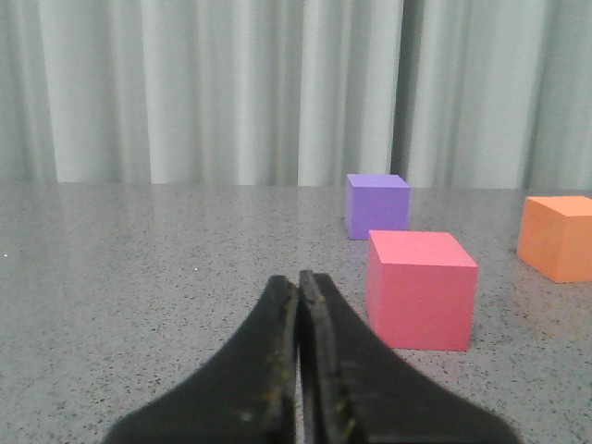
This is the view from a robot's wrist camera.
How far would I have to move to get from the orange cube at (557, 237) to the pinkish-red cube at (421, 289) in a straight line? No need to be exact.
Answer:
Straight-line distance, the orange cube at (557, 237) to the pinkish-red cube at (421, 289): 0.18 metres.
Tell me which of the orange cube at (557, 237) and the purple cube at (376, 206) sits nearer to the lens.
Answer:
Between the orange cube at (557, 237) and the purple cube at (376, 206), the lens is nearest to the orange cube.
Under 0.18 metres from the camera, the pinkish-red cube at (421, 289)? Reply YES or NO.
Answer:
NO.
